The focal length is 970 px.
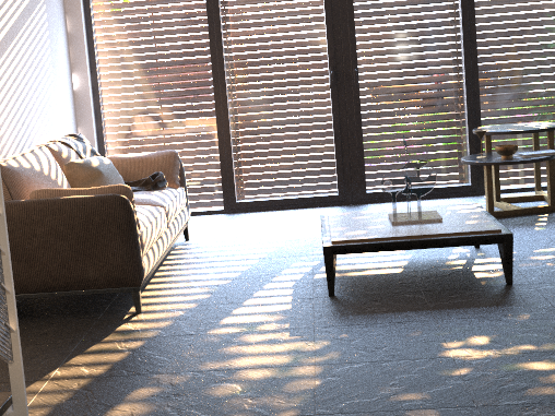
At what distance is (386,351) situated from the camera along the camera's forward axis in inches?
174

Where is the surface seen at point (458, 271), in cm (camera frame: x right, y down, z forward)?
(108, 38, 587)

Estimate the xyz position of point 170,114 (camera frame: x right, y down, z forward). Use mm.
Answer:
(-973, -858, 8772)

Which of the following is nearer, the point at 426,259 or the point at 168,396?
the point at 168,396

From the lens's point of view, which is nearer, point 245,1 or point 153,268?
point 153,268

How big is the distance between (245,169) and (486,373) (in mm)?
5043

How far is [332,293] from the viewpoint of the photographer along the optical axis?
5497mm

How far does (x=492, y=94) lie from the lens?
8.65 meters

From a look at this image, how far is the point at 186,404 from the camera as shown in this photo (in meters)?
3.92

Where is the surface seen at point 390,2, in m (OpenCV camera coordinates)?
(1.00, -1.82, 8.56)

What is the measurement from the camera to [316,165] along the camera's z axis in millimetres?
8805

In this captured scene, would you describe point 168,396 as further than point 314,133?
No

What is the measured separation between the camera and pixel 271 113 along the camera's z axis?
8739 mm

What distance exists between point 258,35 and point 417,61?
144 centimetres

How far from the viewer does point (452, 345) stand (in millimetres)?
4442

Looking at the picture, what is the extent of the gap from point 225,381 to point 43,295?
67.4 inches

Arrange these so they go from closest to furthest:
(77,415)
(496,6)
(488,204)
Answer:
(77,415)
(488,204)
(496,6)

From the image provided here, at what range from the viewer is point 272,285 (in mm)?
5872

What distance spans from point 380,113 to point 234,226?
5.73ft

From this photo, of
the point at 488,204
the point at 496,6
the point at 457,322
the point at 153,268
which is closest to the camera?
the point at 457,322

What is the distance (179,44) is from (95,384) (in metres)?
4.97

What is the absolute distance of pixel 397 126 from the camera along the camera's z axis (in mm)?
8724

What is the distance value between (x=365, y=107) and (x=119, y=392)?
510 cm
